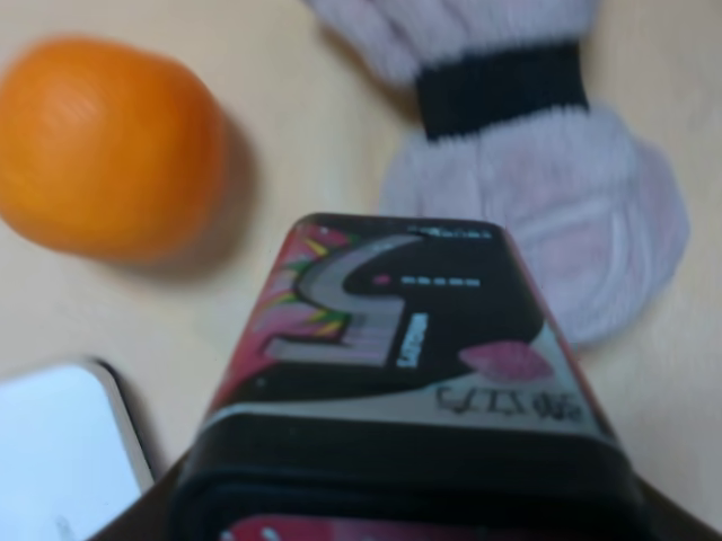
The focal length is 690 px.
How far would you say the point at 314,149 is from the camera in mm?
271

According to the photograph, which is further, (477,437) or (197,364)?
(197,364)

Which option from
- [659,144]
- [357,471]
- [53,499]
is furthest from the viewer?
[659,144]

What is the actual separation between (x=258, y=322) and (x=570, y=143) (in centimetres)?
14.1

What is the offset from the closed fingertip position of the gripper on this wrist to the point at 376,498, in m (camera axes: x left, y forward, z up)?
(0.001, -0.057, 0.009)

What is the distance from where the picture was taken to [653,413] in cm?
30.2

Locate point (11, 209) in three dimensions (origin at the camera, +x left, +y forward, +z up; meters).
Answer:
(0.103, 0.204, 0.018)

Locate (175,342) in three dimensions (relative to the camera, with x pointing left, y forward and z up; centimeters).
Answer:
(7.7, 28.0, -2.9)

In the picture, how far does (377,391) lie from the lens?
77 mm

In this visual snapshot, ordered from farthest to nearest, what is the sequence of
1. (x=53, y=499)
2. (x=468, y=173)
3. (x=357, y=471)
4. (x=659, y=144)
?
(x=659, y=144) → (x=53, y=499) → (x=468, y=173) → (x=357, y=471)

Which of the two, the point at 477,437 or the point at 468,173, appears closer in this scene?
the point at 477,437

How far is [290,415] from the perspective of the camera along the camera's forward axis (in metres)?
0.072

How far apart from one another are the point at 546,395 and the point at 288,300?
0.129 ft

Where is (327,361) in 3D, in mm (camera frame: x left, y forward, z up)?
(4, 83, -11)

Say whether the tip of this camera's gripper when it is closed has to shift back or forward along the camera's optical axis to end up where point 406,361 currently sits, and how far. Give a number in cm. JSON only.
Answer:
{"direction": "back", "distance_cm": 3.7}

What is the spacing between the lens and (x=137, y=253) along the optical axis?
0.226 metres

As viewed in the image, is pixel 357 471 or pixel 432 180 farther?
pixel 432 180

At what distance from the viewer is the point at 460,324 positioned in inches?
3.67

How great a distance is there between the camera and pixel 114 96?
0.199 meters

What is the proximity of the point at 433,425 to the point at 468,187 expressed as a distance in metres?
0.148

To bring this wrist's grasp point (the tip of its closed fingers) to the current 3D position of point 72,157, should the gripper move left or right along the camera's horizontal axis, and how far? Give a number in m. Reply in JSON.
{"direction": "left", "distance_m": 0.084}

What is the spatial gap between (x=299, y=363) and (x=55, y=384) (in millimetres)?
207

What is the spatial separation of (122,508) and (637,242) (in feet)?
0.673

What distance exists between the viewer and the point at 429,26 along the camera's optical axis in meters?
0.212

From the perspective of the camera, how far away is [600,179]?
0.203 meters

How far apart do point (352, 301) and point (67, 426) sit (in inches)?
7.83

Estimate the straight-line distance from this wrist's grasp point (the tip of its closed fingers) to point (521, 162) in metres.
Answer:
0.115
